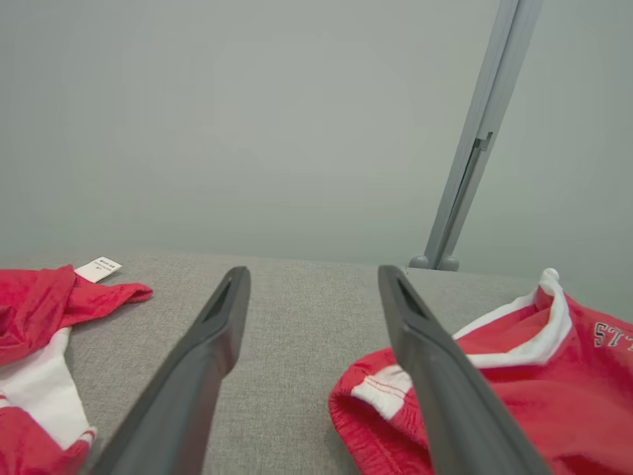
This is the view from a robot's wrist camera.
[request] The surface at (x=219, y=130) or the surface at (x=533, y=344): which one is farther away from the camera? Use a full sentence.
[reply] In terms of distance to the camera, between the surface at (x=219, y=130) and the surface at (x=533, y=344) the larger belongs to the surface at (x=219, y=130).
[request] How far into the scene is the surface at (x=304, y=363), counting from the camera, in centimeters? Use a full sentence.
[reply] The picture puts the surface at (x=304, y=363) at a depth of 22.4 cm.
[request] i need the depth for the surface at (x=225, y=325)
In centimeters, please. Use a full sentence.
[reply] The surface at (x=225, y=325) has a depth from the camera of 7.9 cm.
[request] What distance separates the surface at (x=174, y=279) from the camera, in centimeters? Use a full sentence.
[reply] The picture puts the surface at (x=174, y=279) at a depth of 31.1 cm.
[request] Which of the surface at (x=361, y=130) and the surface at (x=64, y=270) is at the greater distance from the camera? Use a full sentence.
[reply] For the surface at (x=361, y=130) versus the surface at (x=64, y=270), the deeper object is the surface at (x=361, y=130).
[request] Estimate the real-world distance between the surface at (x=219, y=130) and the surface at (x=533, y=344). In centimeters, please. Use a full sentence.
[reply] The straight-line distance between the surface at (x=219, y=130) and the surface at (x=533, y=344) is 54.2 cm.
